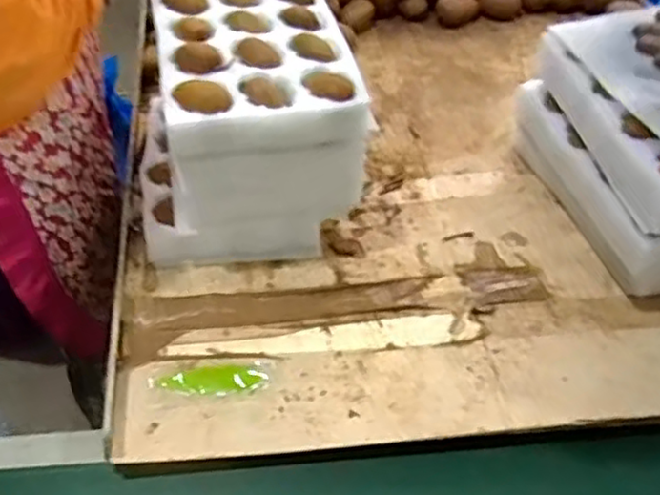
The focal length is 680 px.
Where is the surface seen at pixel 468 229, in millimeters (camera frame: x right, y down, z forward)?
(168, -22, 878)

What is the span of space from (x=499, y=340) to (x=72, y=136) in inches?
22.06

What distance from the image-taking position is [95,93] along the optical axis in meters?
0.85

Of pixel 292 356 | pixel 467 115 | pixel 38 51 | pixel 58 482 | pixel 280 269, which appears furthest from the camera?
pixel 467 115

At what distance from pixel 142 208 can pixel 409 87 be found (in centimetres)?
47.1

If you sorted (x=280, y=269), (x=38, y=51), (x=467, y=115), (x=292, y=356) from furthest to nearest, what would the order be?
(x=467, y=115)
(x=280, y=269)
(x=292, y=356)
(x=38, y=51)

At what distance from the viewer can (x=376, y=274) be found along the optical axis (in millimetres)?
837

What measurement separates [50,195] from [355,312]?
0.41 m

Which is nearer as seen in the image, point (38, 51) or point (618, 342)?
point (38, 51)

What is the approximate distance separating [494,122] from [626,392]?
1.401 ft

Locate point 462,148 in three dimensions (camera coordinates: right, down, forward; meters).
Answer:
(0.179, -0.137, 0.981)

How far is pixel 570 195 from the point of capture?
849 millimetres

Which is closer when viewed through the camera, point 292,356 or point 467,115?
point 292,356

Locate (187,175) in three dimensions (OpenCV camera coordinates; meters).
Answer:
(-0.156, -0.079, 0.730)

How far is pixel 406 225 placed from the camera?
889mm

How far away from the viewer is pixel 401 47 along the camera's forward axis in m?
1.16

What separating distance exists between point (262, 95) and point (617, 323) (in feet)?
1.50

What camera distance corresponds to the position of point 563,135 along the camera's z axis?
841 millimetres

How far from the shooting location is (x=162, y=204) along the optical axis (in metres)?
0.86

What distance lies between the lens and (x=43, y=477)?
2.217ft

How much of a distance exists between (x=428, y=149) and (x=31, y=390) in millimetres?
1122

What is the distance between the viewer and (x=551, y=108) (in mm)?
859

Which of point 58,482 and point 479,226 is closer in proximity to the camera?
point 58,482
